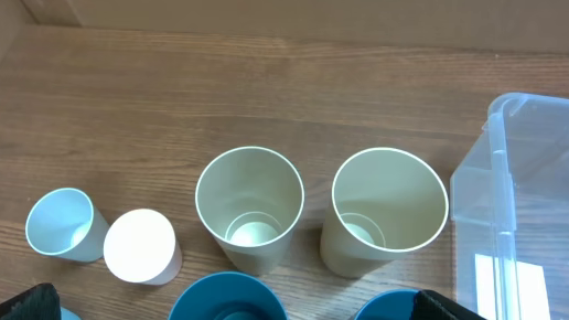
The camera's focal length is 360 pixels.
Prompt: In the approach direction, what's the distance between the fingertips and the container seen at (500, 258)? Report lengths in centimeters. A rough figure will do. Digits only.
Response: 16

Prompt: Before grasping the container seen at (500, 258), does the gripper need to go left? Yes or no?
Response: No.

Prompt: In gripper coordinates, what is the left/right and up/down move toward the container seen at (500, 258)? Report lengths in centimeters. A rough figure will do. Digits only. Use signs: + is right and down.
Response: [22, 12]

